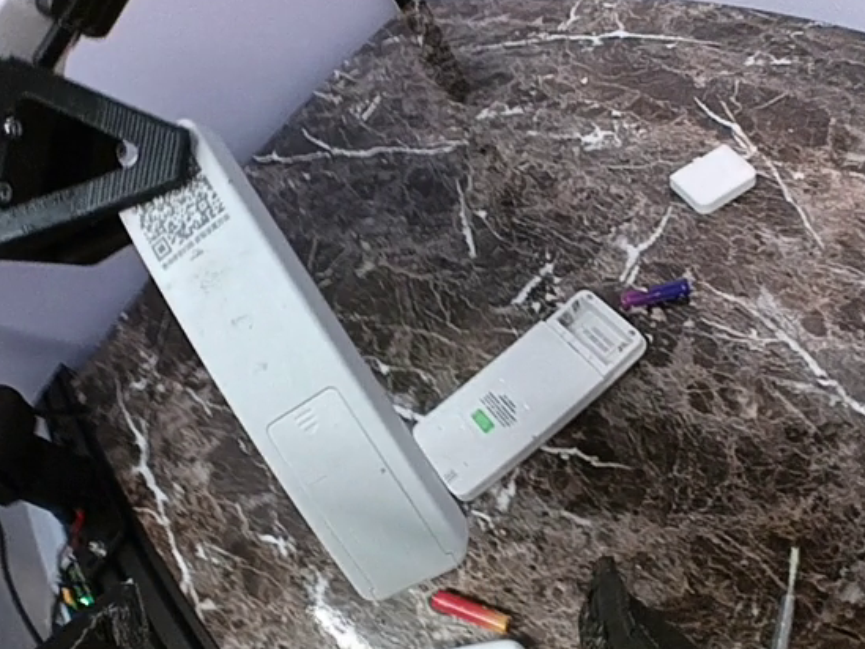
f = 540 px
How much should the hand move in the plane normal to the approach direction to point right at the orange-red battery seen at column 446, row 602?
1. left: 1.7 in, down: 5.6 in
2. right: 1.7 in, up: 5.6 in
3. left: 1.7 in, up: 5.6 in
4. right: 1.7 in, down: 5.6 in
4
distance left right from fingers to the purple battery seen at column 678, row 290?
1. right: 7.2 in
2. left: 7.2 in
1
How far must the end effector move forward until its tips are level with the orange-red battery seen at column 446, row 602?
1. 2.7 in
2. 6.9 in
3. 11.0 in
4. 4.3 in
4
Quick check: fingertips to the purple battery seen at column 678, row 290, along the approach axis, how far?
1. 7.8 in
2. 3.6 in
1
